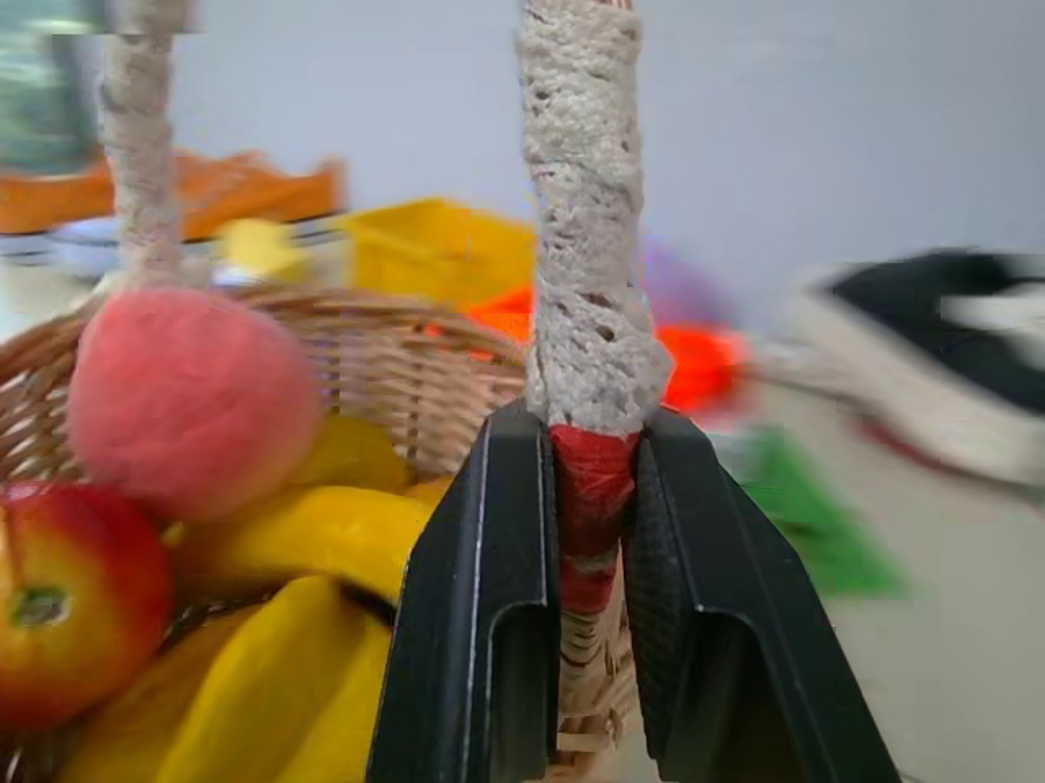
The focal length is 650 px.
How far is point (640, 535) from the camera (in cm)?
7.4
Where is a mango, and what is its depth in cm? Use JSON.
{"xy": [59, 604], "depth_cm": 15.2}
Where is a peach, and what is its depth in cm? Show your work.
Position in the image: (188, 402)
Edge pixels: (146, 502), (235, 303)
Size in the image = √((235 - 146)² + (502 - 303)²) = 218 px
Real size ≈ 6.1 cm
Depth = focal length · real size / size in the image = 650 · 6.1 / 218 = 18.2 cm
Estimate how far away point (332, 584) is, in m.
0.180
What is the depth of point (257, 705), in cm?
15.1
